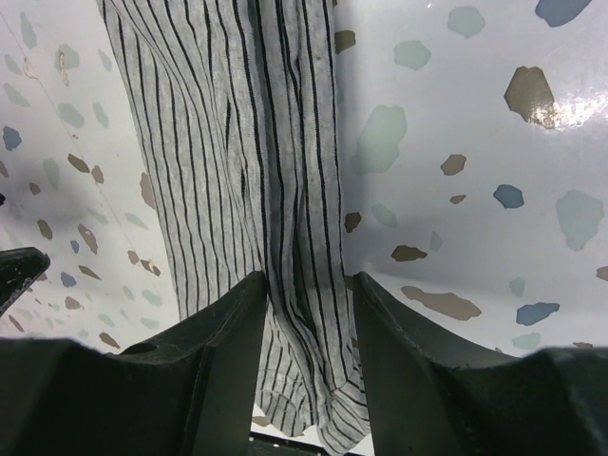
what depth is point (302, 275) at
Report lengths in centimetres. I'd estimate 15.2 centimetres.
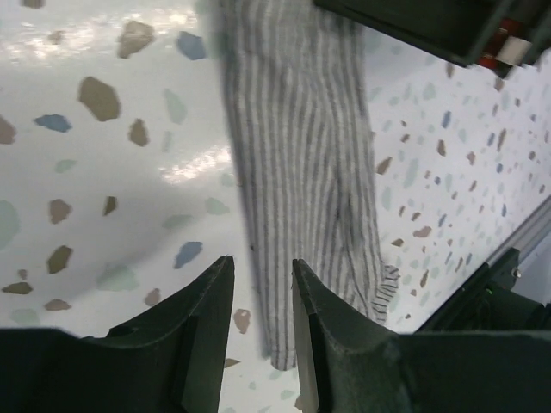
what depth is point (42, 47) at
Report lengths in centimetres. I'd estimate 12.8 centimetres.
